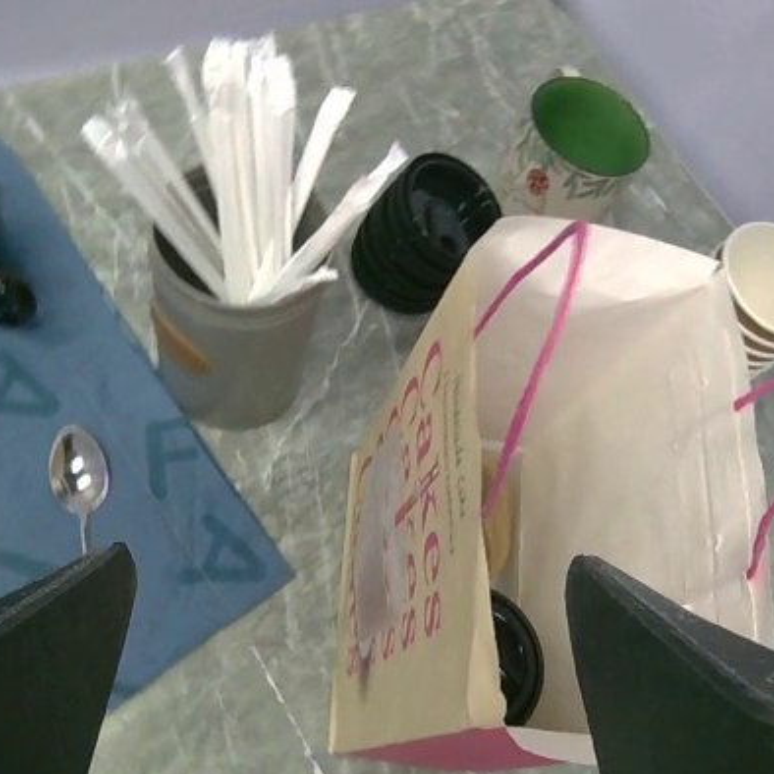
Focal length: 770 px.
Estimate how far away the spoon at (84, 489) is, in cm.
49.0
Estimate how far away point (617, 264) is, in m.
0.350
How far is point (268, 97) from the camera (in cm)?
41.1
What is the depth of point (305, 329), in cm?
47.2
